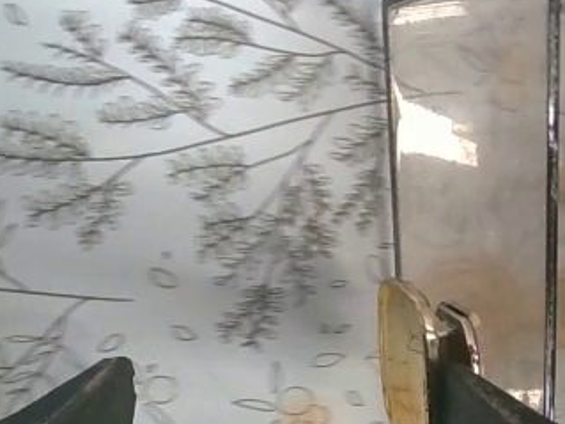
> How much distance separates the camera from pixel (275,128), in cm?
17
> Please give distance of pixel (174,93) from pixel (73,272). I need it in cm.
5
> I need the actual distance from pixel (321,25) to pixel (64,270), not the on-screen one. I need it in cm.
8
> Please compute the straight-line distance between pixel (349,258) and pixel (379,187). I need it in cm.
2
